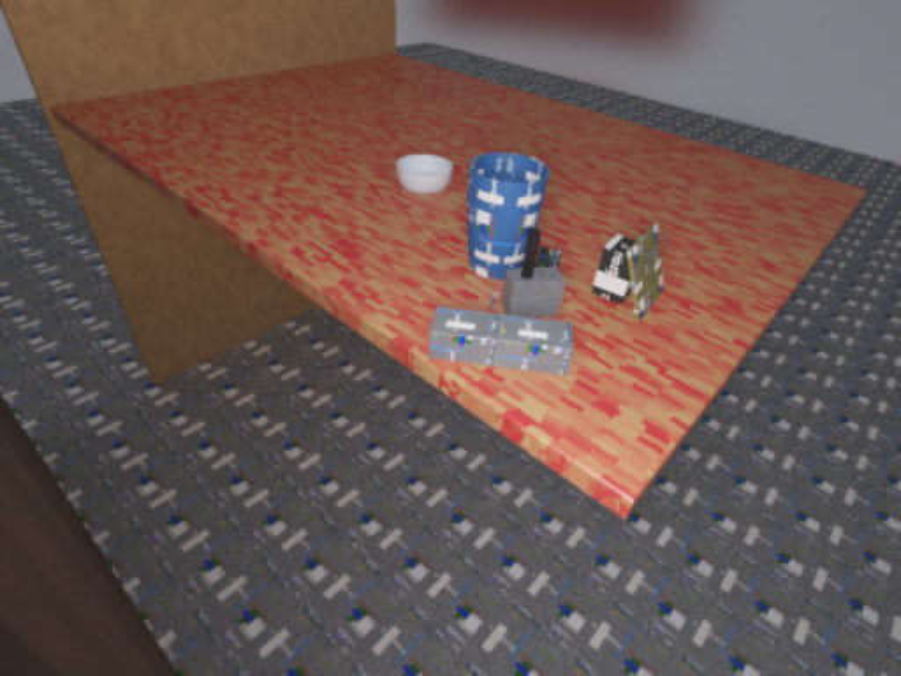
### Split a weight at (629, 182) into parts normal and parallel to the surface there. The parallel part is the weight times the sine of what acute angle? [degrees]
0

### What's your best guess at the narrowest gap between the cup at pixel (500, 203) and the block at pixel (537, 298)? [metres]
0.05

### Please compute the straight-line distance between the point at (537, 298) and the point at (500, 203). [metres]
0.12

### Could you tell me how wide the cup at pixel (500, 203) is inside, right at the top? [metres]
0.09

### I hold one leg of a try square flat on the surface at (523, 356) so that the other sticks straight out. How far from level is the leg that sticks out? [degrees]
0

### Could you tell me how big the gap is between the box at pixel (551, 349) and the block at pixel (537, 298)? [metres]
0.04

